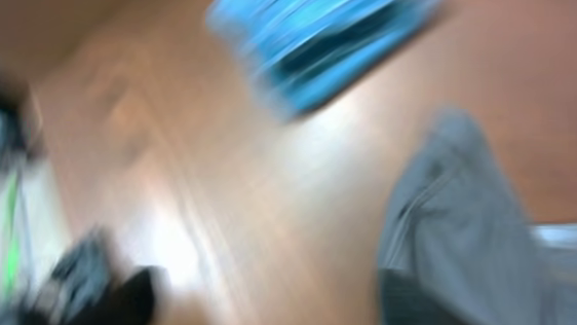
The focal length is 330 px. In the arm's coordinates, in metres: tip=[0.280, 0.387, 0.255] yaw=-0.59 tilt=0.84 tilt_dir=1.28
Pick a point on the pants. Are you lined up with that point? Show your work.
Pants: at (466, 224)
Spot straight below the gripper: (353, 286)
Gap right in the image ≈ 0.111 m
Gap up in the image ≈ 0.056 m
Image right, in the arm's axes = (cos(yaw), sin(yaw)) = (cos(-0.59), sin(-0.59)) = (0.831, -0.556)
Image up, in the arm's axes = (-sin(yaw), cos(yaw)) = (0.556, 0.831)
Move = gap right × image right + gap up × image up = 0.111 × (0.831, -0.556) + 0.056 × (0.556, 0.831) = (0.123, -0.015) m
Target = tip + move = (0.280, 0.387) + (0.123, -0.015) = (0.403, 0.372) m
Length of the move = √(0.123² + (-0.015)²) = 0.124 m
Lined up (within 0.02 m)? 0.124 ≥ 0.02, so no
